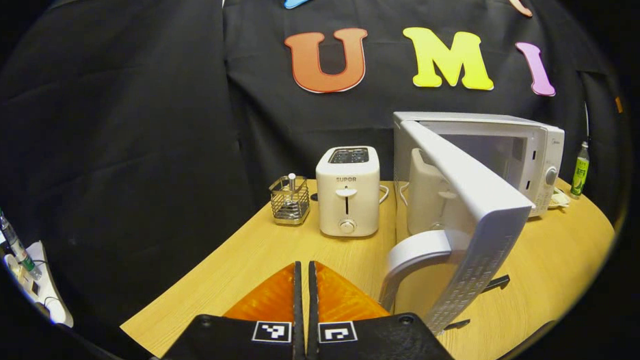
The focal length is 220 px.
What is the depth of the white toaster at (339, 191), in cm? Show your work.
True size ≈ 11.1 cm
Opposite edges: (317, 191), (379, 191)
Size in pixels = 379 - 317 = 62 px
Depth = focal length × true size / size in pixels = 220 × 11.1 / 62 = 39.4 cm
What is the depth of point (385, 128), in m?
0.71
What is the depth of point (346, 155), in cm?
46.2
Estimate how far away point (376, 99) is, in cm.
69.4
